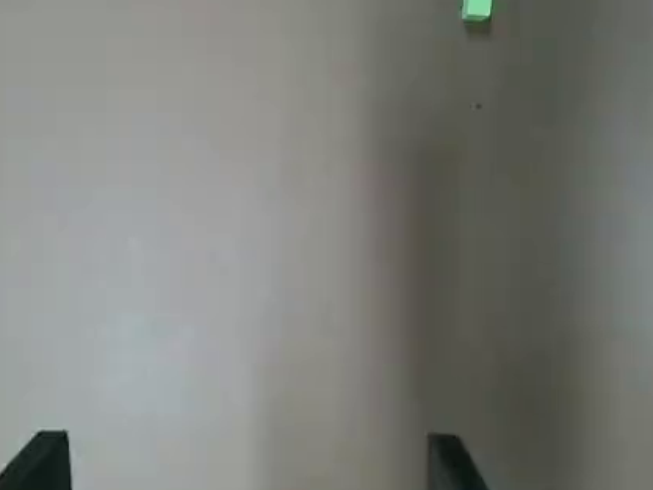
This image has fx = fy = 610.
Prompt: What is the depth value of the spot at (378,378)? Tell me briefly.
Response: The spot at (378,378) appears at a camera distance of 0.611 m.

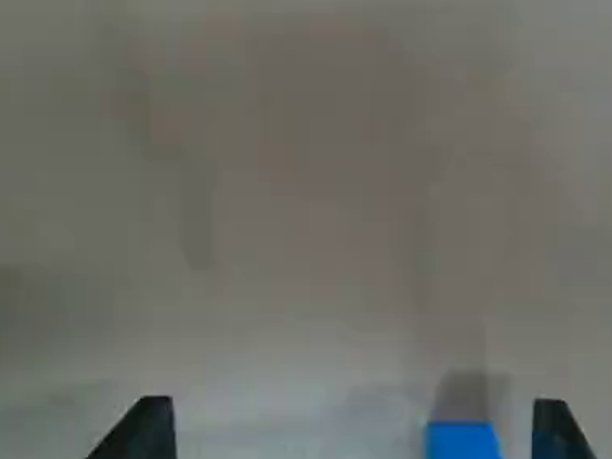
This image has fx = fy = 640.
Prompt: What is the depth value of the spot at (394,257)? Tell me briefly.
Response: The spot at (394,257) appears at a camera distance of 0.167 m.

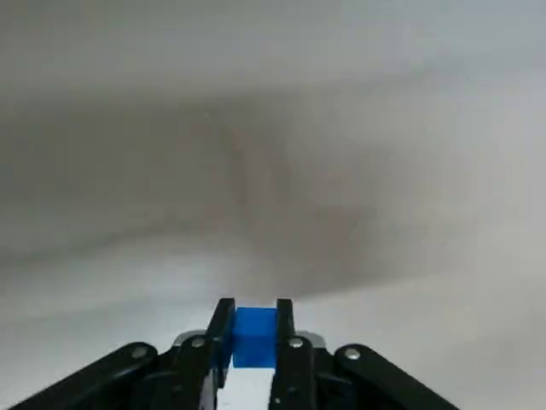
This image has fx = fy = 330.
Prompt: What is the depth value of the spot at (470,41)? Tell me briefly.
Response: The spot at (470,41) appears at a camera distance of 0.182 m.

